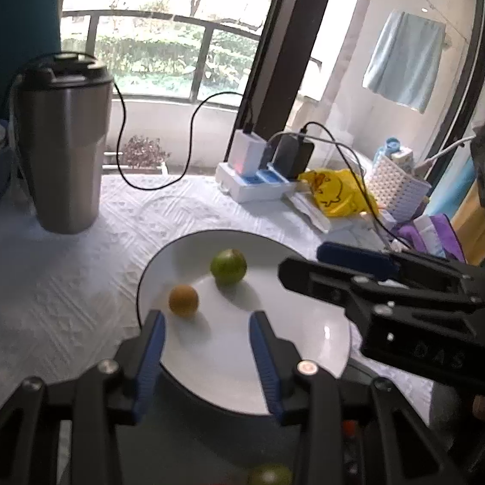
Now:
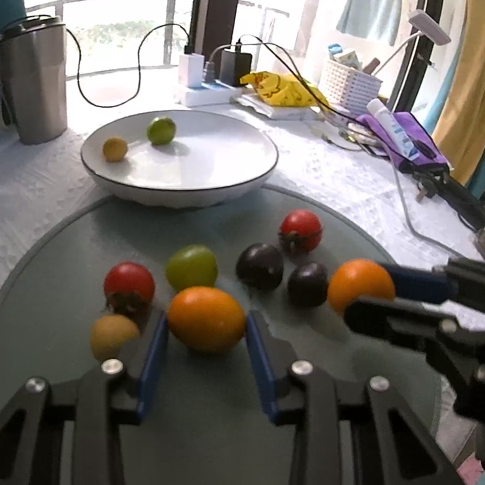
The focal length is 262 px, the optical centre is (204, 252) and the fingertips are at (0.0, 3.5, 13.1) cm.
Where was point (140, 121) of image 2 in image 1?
[204, 245]
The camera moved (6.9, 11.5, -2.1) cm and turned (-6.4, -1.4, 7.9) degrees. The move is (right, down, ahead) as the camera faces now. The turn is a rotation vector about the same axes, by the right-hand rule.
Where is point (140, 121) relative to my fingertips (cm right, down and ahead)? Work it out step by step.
Match in image 1: (204, 245)
Lens distortion: too large to triangulate
Depth by eye ≈ 26.4 cm
Right of the camera ≈ -7.2 cm
Down from the camera ≈ -14.8 cm
Offset = (right, down, depth) - fingertips = (-7.2, -14.8, 26.4) - (0.0, 3.5, 13.1) = (-7.2, -18.3, 13.3) cm
Would closing now pinch that exact spot? no
